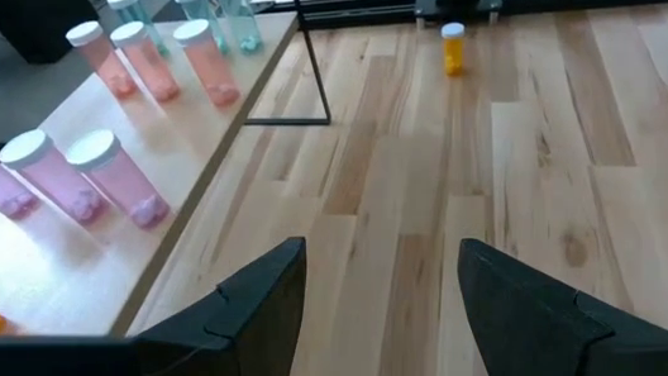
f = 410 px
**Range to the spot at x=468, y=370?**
That's 29.5 centimetres.

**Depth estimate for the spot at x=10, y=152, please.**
23.2 centimetres.

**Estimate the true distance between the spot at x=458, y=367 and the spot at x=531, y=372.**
Approximately 25.4 centimetres.

